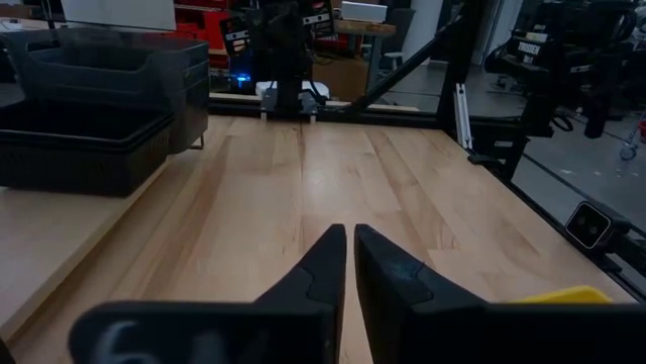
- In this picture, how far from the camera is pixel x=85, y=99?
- The camera is 37.7 cm from pixel x=85, y=99.
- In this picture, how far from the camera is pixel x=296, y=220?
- The camera is 39.4 cm from pixel x=296, y=220.
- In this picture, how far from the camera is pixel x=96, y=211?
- The camera is 31.8 cm from pixel x=96, y=211.
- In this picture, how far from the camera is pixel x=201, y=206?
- The camera is 40.2 cm from pixel x=201, y=206.
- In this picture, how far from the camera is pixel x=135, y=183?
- The camera is 33.1 cm from pixel x=135, y=183.
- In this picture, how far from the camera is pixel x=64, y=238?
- The camera is 28.3 cm from pixel x=64, y=238.
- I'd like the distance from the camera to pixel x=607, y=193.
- 249.8 cm or so.
